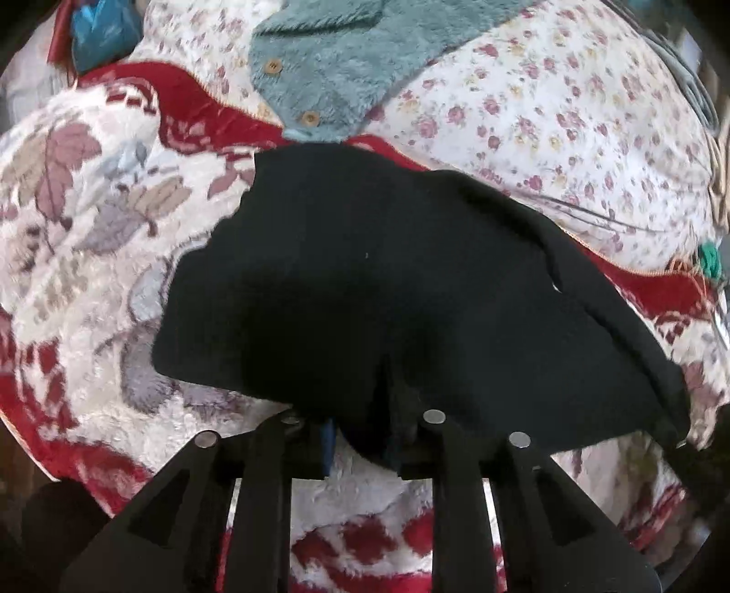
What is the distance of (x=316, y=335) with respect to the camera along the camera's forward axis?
0.128 m

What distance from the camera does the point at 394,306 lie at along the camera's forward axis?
0.148 meters

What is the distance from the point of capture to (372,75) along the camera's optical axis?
0.949ft

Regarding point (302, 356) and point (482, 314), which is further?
point (482, 314)

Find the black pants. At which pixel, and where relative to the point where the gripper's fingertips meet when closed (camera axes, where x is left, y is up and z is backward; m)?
(365, 292), offset (-0.002, 0.038, -0.016)

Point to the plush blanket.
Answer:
(91, 256)

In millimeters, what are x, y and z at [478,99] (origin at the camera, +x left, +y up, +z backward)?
(-173, 295, -313)

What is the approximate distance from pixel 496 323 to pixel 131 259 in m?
0.261

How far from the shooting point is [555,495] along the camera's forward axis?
4.8cm

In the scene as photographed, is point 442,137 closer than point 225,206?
No

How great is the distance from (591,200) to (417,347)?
462mm

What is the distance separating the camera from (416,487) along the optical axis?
0.120m

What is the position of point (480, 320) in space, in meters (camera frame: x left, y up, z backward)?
(-0.072, -0.013, -0.160)

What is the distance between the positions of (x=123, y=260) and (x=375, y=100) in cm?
34.7

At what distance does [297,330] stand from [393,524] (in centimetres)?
11.1

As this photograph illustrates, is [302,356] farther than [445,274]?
No

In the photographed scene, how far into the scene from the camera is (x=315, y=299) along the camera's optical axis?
13.7 centimetres

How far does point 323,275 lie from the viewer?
0.144 m

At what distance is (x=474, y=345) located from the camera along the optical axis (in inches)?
5.95
